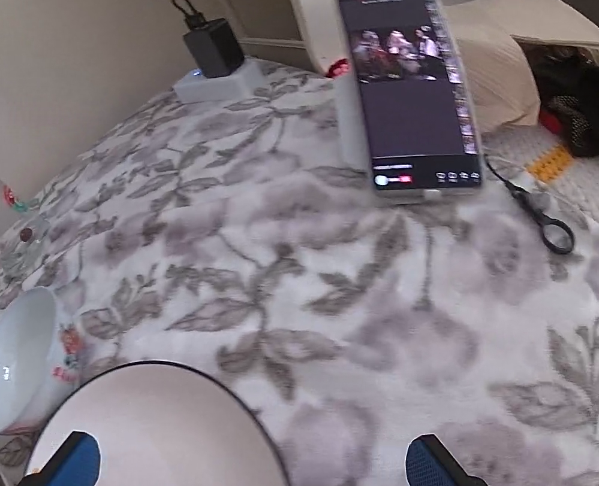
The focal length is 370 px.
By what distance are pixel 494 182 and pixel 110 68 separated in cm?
55.3

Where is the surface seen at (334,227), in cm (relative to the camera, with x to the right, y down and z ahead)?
(2.3, -1.0, 23.5)

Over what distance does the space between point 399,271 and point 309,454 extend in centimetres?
11.0

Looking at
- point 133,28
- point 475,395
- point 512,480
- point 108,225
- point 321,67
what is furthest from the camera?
point 133,28

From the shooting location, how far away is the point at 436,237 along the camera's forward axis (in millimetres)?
209

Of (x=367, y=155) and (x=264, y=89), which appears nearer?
(x=367, y=155)

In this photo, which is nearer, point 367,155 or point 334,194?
point 367,155

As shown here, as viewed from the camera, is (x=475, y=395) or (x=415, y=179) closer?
(x=475, y=395)

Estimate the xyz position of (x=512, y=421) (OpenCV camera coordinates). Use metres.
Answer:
(0.102, 0.074, 0.135)

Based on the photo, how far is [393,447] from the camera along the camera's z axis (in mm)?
144

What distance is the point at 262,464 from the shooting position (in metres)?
0.135

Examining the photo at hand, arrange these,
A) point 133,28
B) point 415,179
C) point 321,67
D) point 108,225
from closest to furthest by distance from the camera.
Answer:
1. point 415,179
2. point 108,225
3. point 321,67
4. point 133,28

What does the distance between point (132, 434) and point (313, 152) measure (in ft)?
0.801

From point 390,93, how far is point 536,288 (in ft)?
0.480

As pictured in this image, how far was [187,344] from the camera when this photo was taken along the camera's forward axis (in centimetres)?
21.0

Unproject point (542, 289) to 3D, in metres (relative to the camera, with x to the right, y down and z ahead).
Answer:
(0.135, 0.017, 0.171)

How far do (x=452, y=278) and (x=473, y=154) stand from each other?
83 mm

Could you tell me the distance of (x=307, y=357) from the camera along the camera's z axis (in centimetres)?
18.5

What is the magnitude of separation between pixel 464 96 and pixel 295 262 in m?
0.158

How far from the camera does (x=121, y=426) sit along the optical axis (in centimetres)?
18.2

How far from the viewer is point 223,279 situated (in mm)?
234

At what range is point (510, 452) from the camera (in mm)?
126

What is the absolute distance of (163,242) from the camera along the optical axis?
280 millimetres
